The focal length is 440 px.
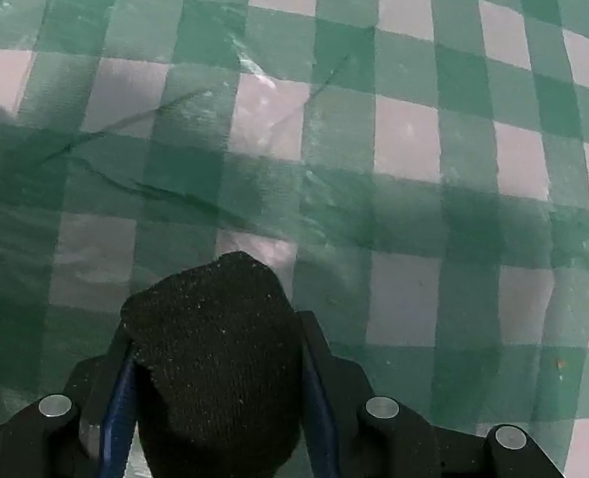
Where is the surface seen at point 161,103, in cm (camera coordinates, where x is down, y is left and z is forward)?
(-5.3, 5.1, 16.2)

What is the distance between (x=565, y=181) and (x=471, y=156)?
57 mm

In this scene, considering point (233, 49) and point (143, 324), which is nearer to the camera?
point (143, 324)

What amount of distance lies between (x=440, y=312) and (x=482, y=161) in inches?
2.71

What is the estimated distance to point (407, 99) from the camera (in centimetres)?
18.1

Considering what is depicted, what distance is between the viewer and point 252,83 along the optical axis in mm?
170

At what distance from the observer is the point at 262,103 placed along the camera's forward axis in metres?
0.17

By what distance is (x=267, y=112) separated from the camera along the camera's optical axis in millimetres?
170

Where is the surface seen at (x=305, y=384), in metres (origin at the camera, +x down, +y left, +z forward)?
(0.032, -0.003, 0.096)

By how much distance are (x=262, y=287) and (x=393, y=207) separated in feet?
0.28

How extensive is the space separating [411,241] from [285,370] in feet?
0.31

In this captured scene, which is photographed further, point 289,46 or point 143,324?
point 289,46

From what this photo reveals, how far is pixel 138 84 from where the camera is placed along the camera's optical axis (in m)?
0.16

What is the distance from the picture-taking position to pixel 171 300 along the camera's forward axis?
0.10 meters

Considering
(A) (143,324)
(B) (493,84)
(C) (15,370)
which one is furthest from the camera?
(B) (493,84)

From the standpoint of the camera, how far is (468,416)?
162 mm

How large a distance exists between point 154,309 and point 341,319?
82mm

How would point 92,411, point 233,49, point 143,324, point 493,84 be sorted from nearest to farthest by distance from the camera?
1. point 92,411
2. point 143,324
3. point 233,49
4. point 493,84

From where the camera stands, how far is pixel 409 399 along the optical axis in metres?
0.16

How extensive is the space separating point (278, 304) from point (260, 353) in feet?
0.05

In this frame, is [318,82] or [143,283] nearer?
[143,283]

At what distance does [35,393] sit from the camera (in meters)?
0.13

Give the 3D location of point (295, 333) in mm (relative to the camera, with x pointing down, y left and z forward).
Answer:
(22, -1, 103)
